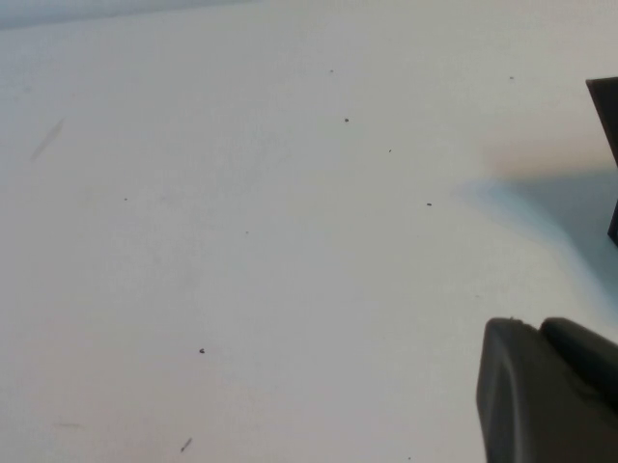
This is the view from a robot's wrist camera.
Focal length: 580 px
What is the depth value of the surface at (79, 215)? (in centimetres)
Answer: I'd say 42.3 cm.
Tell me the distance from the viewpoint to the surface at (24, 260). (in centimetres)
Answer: Depth: 39.6 cm.
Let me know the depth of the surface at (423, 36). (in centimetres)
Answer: Roughly 54.8 cm.
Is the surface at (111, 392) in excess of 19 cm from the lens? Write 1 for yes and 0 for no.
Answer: 1
